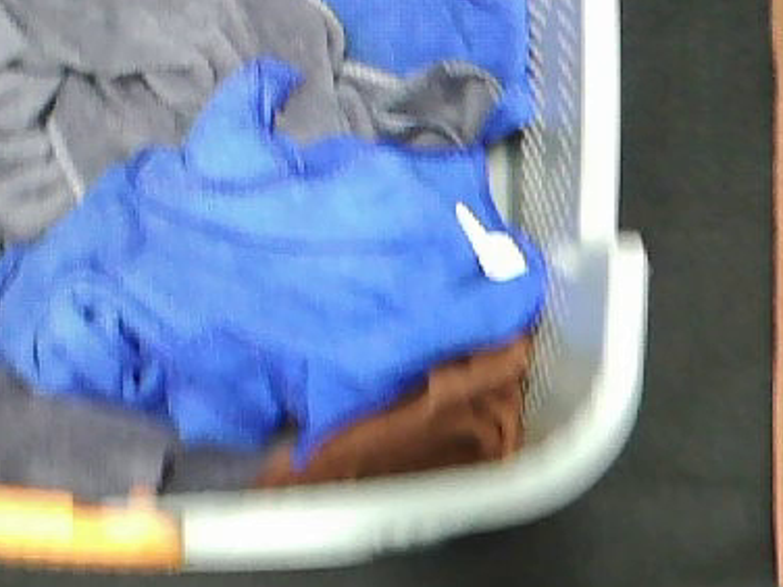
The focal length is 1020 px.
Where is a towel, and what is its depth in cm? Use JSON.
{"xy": [248, 282], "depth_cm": 37.7}
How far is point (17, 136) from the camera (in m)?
0.415
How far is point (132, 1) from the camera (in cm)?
42.0
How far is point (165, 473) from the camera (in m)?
0.344
